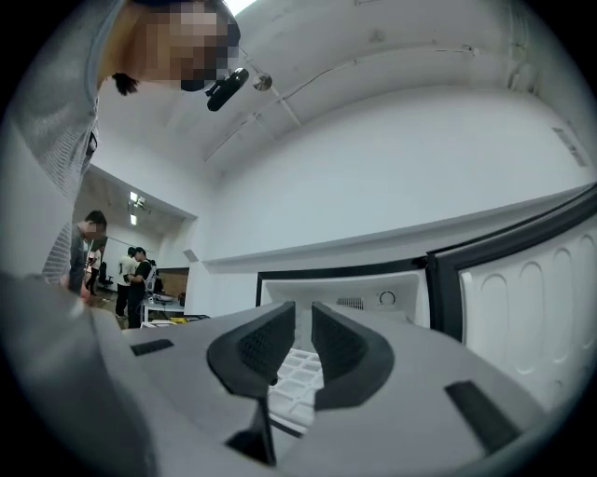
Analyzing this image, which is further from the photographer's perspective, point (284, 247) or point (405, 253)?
point (284, 247)

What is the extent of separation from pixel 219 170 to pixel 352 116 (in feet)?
8.127

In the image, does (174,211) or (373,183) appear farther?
(174,211)

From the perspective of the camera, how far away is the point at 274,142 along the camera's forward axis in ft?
5.893

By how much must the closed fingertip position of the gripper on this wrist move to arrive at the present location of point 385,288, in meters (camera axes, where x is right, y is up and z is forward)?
(0.267, -0.111, 0.279)

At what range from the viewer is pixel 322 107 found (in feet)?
4.487

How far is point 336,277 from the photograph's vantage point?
27.8 centimetres

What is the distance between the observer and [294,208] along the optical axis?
1.158 m

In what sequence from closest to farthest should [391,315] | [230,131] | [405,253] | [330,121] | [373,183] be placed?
1. [391,315]
2. [405,253]
3. [373,183]
4. [330,121]
5. [230,131]

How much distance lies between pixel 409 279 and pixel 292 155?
1592 mm

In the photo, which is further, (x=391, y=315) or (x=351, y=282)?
(x=391, y=315)

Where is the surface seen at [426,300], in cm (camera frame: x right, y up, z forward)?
(21.1, -11.0, 17.9)

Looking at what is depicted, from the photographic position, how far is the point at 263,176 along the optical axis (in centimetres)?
159.5

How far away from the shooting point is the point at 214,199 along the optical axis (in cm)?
224.7

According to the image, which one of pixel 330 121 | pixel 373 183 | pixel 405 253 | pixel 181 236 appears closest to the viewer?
pixel 405 253

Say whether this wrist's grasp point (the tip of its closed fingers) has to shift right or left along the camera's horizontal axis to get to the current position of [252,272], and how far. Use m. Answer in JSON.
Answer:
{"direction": "left", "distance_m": 0.493}

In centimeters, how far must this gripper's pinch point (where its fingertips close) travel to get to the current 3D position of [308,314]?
45.1

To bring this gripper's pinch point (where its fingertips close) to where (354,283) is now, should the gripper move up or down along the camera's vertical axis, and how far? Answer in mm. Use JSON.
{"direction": "down", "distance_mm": 48}

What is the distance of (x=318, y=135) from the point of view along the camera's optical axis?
132.6 cm

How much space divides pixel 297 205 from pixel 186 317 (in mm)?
1523

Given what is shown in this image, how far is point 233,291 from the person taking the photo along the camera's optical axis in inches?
56.29

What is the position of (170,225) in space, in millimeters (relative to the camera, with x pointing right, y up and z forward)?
(-4418, 327, 3727)

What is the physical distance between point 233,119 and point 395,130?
216.3cm

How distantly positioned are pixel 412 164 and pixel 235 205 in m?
1.891

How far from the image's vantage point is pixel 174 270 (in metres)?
2.784

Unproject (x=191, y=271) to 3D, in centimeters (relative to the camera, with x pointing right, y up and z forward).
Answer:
(-168.6, -55.3, 181.0)

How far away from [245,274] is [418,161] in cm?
178.1
